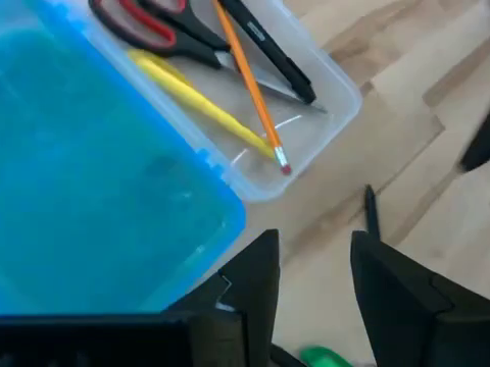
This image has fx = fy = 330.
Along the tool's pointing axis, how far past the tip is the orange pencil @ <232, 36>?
8.2 inches

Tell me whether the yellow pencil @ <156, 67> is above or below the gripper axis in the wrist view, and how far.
2.2 inches up

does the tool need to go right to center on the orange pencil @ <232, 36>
nope

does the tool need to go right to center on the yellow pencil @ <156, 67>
nope

